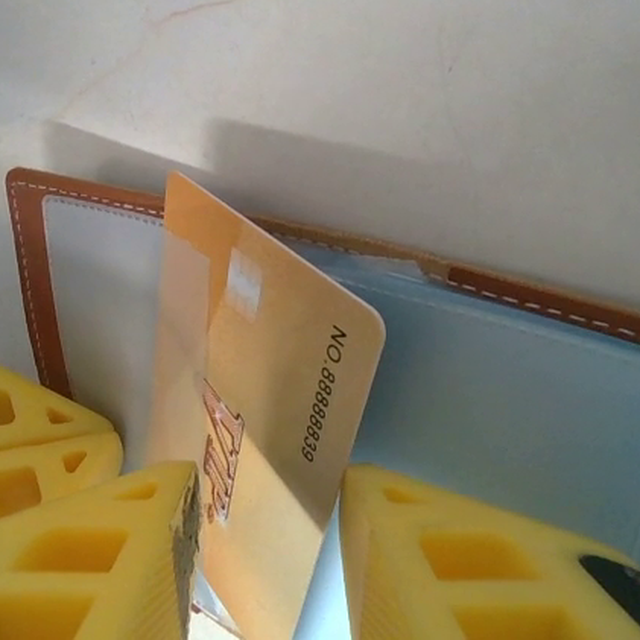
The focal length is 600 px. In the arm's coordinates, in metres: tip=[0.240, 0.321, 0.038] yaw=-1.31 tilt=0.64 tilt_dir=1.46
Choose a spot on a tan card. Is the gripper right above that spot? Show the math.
Tan card: at (269, 350)
Where the gripper would land: (281, 479)
Offset right in the image ≈ -0.003 m
Offset up in the image ≈ 0.020 m
Image right, in the arm's axes = (cos(yaw), sin(yaw)) = (cos(-1.31), sin(-1.31)) = (0.258, -0.966)
Image up, in the arm's axes = (-sin(yaw), cos(yaw)) = (0.966, 0.258)
Move = offset right × image right + offset up × image up = -0.003 × (0.258, -0.966) + 0.020 × (0.966, 0.258) = (0.019, 0.008) m
Target = tip + move = (0.240, 0.321) + (0.019, 0.008) = (0.259, 0.329) m
Distance to move = √(0.019² + 0.008²) = 0.021 m
Lined up (within 0.02 m)? 0.021 ≥ 0.02, so no
